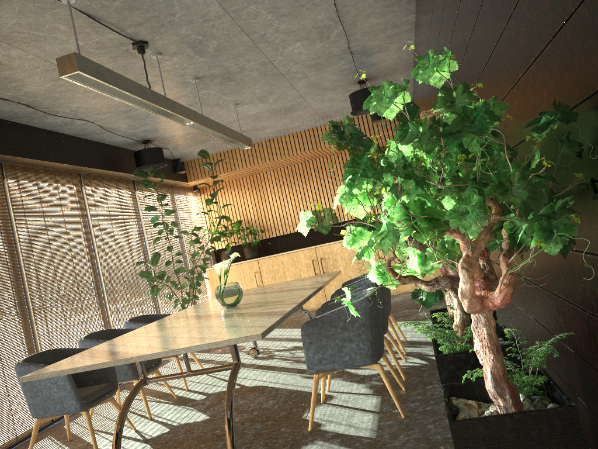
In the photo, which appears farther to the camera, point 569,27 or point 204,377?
point 204,377

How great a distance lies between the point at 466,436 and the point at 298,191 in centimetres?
985

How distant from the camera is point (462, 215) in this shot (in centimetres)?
133

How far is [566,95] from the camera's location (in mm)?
1524

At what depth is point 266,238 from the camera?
37.8 feet

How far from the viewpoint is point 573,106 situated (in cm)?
149

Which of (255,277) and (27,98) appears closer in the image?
(27,98)

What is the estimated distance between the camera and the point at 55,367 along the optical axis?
149 inches

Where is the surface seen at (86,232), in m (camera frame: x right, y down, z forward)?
(-2.98, 0.12, 7.27)

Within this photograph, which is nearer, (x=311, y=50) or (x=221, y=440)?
(x=221, y=440)

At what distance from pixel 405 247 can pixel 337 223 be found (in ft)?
3.12

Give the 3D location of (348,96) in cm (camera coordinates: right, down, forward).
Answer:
(78, -201, 816)

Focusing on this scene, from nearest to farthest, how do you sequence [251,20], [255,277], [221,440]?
[221,440] < [251,20] < [255,277]

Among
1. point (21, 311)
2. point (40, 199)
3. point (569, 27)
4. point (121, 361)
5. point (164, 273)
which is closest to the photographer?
point (569, 27)

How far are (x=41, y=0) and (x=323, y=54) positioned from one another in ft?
10.4

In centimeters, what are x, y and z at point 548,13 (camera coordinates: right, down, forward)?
(73, -62, 152)

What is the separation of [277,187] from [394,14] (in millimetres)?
6311

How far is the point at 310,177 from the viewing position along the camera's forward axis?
36.4ft

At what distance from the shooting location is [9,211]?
595 centimetres

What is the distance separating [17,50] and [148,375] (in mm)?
3473

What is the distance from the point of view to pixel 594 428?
2.04 m

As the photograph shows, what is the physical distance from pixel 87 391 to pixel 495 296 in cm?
434

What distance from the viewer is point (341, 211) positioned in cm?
1096
